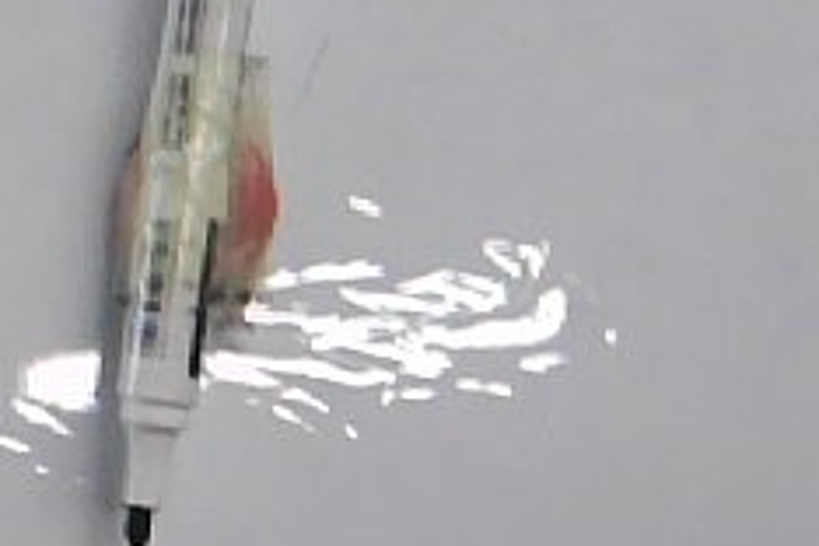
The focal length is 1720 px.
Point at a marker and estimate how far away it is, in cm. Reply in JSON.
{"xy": [187, 138], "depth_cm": 29.9}
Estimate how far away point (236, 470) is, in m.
0.320
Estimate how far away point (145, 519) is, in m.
0.300
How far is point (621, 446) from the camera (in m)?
0.332
